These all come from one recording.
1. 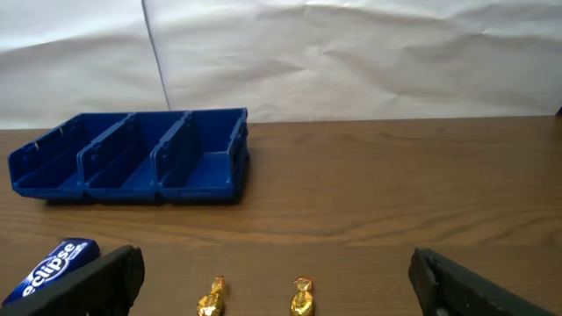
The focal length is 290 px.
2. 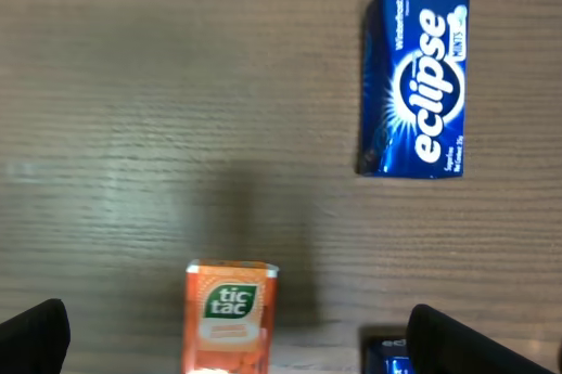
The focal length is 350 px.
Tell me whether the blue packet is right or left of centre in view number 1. left
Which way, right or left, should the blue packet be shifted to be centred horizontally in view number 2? left
